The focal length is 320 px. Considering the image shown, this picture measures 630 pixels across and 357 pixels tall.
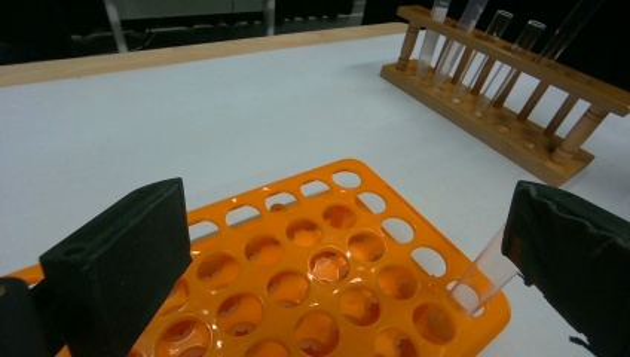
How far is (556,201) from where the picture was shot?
0.070 metres

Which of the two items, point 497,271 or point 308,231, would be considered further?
point 308,231

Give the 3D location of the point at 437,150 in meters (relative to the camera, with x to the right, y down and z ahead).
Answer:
(0.120, -0.028, 0.316)

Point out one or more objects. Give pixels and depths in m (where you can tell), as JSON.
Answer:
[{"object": "clear tube", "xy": [486, 268]}, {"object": "orange rack", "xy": [320, 268], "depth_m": 0.153}]

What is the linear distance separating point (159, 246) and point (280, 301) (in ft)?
0.268

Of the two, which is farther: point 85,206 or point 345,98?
point 345,98

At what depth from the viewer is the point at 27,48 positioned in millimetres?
1411

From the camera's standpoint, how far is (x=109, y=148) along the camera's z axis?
0.864 feet

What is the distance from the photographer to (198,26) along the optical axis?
2026 millimetres

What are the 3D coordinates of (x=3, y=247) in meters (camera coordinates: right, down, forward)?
(-0.185, 0.041, 0.190)

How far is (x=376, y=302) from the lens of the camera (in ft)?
0.464

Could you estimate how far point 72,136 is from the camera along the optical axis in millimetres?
269

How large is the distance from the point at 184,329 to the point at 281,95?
27.7 cm

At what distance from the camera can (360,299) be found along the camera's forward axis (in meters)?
0.143

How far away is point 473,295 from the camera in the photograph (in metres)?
0.136

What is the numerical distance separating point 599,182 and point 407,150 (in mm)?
190

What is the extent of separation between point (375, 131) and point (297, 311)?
0.230 meters
